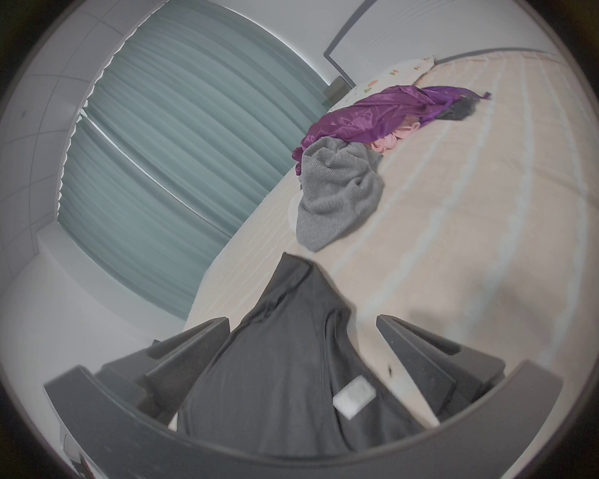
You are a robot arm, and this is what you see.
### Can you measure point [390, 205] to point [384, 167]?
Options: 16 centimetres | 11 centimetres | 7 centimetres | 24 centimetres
11 centimetres

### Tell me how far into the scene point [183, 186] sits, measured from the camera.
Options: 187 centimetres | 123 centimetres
123 centimetres

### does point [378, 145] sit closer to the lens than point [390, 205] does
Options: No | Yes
No

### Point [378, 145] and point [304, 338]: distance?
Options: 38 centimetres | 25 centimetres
38 centimetres

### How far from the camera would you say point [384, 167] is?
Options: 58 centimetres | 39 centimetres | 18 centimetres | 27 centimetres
27 centimetres

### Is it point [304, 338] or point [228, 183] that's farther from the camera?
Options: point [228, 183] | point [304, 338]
point [228, 183]

